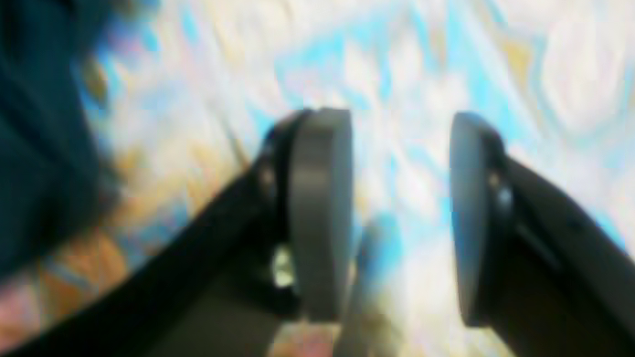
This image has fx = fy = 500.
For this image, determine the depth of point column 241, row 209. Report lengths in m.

0.085 m.

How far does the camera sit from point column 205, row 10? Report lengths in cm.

19.6 cm.

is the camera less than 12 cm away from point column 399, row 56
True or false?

False.

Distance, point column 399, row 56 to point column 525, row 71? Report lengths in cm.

4.6 cm.

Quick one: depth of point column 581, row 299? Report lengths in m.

0.061 m.

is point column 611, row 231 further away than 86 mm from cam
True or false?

True.

